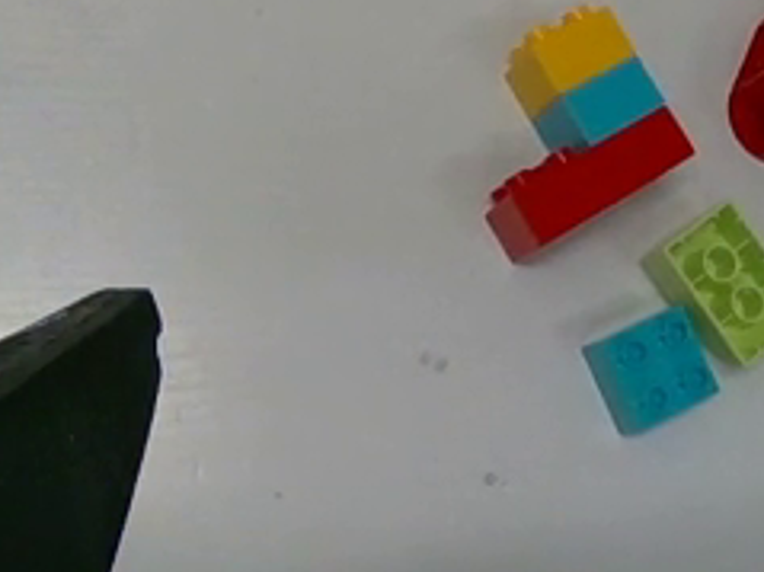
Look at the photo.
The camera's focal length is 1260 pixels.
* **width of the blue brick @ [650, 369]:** 3.5 centimeters
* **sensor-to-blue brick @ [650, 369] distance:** 40.2 centimeters
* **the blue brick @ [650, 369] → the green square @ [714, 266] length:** 4.4 centimeters
